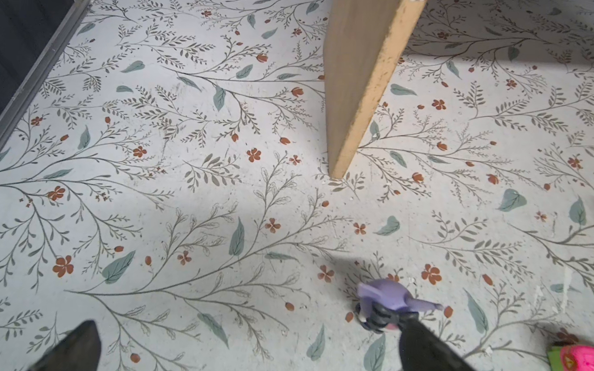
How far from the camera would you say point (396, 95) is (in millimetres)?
394

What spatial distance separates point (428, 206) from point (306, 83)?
7.60 inches

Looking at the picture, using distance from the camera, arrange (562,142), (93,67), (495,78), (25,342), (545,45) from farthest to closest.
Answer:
1. (545,45)
2. (495,78)
3. (562,142)
4. (93,67)
5. (25,342)

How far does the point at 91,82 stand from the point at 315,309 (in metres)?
0.366

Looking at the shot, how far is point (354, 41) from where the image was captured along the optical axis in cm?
25.8

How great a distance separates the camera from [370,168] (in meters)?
0.338

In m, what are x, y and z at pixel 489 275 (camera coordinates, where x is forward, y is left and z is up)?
(0.303, -0.165, -0.073)

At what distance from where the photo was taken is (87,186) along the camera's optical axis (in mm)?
285

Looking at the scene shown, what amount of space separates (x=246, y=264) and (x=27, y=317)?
0.188 m

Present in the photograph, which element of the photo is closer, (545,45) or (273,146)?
(273,146)

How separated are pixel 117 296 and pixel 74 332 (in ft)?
0.654

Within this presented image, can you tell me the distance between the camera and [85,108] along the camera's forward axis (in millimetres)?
328

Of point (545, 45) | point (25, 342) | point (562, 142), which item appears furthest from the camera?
point (545, 45)

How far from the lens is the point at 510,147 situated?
375 mm

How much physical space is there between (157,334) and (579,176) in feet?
1.453

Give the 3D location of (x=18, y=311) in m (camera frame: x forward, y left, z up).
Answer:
(0.227, 0.236, -0.101)

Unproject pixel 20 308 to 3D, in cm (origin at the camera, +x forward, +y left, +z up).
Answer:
(22.9, 23.6, -9.9)

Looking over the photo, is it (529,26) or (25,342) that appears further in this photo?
(529,26)

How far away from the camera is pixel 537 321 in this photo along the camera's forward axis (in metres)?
0.291

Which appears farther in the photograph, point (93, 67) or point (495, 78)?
point (495, 78)

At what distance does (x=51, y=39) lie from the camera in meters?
0.435

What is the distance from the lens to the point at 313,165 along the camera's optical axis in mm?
332

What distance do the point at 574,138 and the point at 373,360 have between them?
33.6 cm
